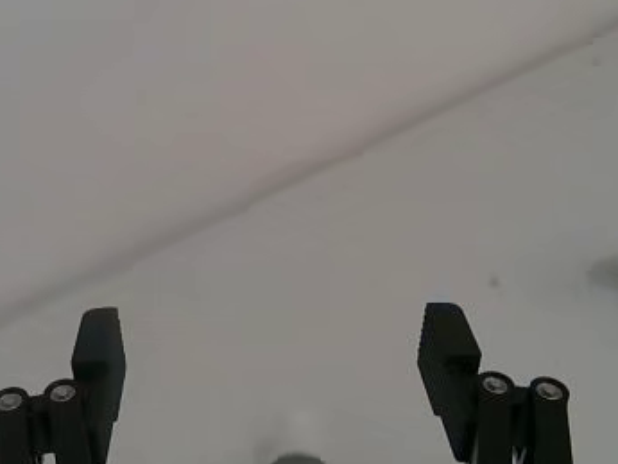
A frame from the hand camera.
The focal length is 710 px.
Estimate, in the real 3D scene, the distance from the spot at pixel (348,22) to the spot at pixel (180,160). (in centimeters)
14.2
Looking at this photo, what's the depth of the spot at pixel (278,446)? (in centimeters)
28.6
How far from the spot at pixel (477,38) is the spot at pixel (63,63)? (in centimeters)
33.3
I'd like the distance from the camera to the spot at pixel (348,22). (in centimeters)
45.2
Identify whichever of the spot at pixel (180,160) and the spot at pixel (477,38) lies farther from the camera.
spot at pixel (477,38)
Find the depth of the spot at pixel (443,113). (in centimeters)
54.4
Could you estimate how far the spot at pixel (583,373) is from the camera? (in centimeters)
31.4
